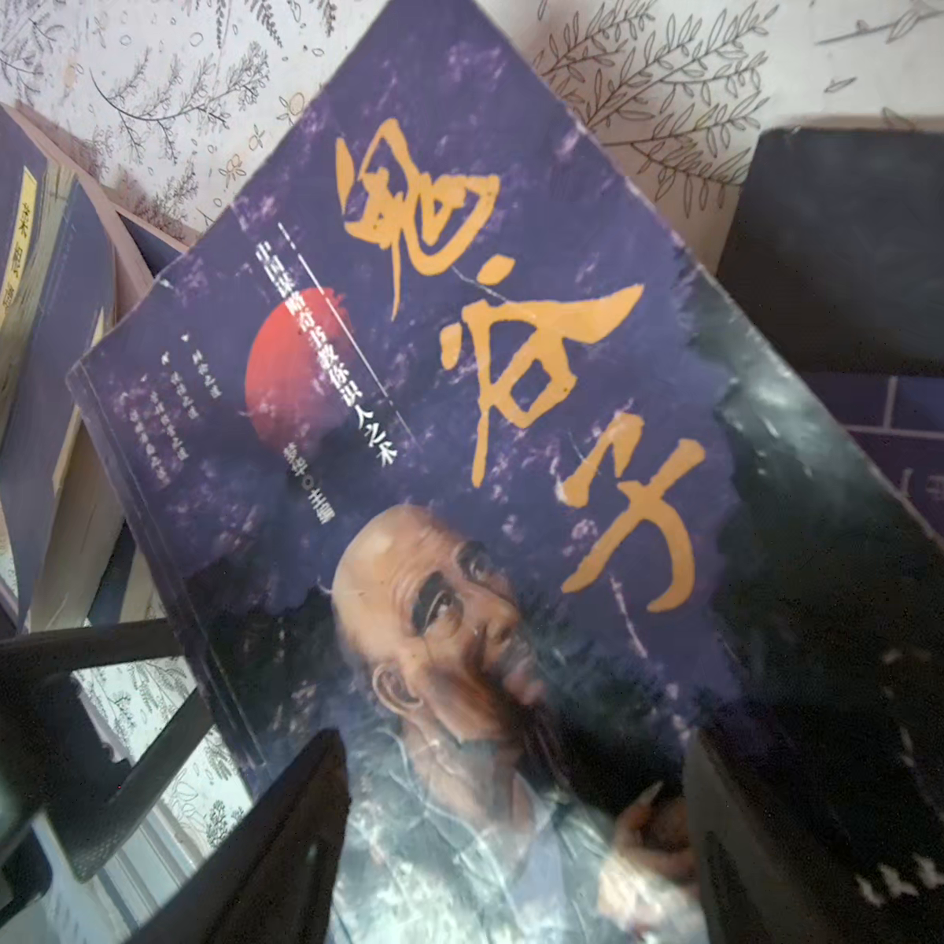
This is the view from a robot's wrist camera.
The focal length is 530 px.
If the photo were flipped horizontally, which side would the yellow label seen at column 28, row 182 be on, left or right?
right
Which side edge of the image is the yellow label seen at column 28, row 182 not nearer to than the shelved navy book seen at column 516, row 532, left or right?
right
